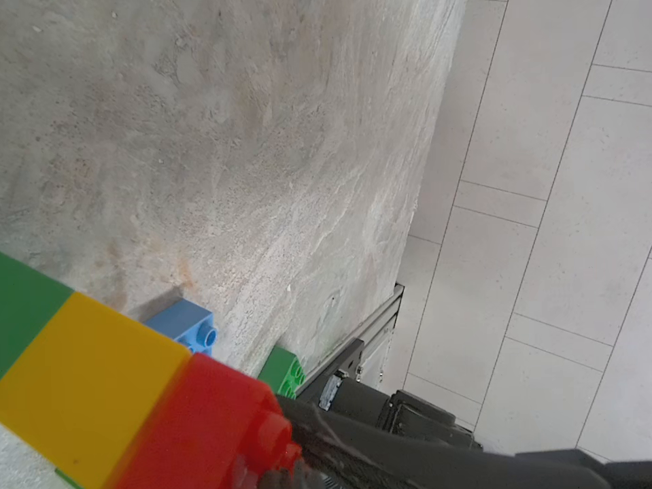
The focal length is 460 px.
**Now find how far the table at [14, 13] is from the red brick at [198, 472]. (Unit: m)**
Measured in 3D, the distance from the red brick at [198, 472] to the table at [14, 13] is 0.110 metres.

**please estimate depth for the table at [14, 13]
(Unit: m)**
In camera coordinates, the table at [14, 13] has a depth of 0.106 metres.

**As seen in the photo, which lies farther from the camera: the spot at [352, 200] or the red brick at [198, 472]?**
Checking the spot at [352, 200] against the red brick at [198, 472], the farther from the camera turns out to be the spot at [352, 200].

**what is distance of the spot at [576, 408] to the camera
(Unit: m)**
The spot at [576, 408] appears at a camera distance of 0.694 metres.

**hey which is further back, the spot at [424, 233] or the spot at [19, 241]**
Between the spot at [424, 233] and the spot at [19, 241], the object deeper in the scene is the spot at [424, 233].

